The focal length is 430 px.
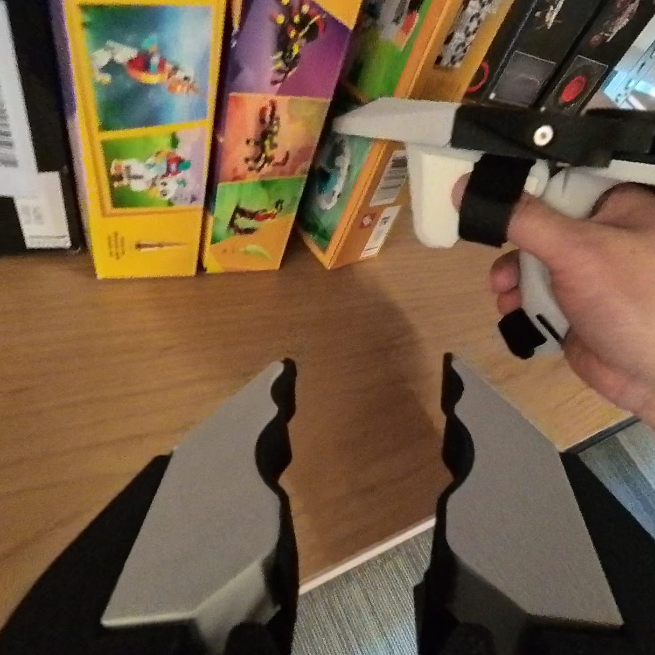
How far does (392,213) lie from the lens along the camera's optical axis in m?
0.28

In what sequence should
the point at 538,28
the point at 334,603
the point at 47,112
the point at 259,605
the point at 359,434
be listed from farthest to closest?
the point at 334,603 → the point at 538,28 → the point at 359,434 → the point at 47,112 → the point at 259,605

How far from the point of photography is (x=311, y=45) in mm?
180

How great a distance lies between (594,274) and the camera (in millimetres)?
166

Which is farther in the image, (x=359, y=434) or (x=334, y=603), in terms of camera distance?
(x=334, y=603)

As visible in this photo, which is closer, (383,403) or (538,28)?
(383,403)

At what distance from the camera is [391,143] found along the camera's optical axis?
0.748 feet

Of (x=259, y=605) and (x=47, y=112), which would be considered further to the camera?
(x=47, y=112)

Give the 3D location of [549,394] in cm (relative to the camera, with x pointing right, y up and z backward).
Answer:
(15.3, -4.6, -27.9)

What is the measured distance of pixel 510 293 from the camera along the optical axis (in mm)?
223

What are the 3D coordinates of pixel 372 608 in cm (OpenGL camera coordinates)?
(8.6, -53.5, -74.4)

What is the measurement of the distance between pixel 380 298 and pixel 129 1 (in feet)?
0.58

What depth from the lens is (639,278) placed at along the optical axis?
0.16m

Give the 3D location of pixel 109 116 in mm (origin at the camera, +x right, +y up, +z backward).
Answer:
(-73, 70, -173)

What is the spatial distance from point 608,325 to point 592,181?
0.07 meters

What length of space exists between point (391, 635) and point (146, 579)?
865mm

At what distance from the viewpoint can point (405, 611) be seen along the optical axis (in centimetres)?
75.7

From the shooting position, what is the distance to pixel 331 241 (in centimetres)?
27.0

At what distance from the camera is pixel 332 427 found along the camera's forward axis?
0.21m

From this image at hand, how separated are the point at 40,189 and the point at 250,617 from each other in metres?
0.19

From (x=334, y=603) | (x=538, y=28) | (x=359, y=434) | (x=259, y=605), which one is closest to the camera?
(x=259, y=605)

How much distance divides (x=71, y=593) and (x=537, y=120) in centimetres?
19.4

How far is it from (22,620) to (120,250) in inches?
7.04
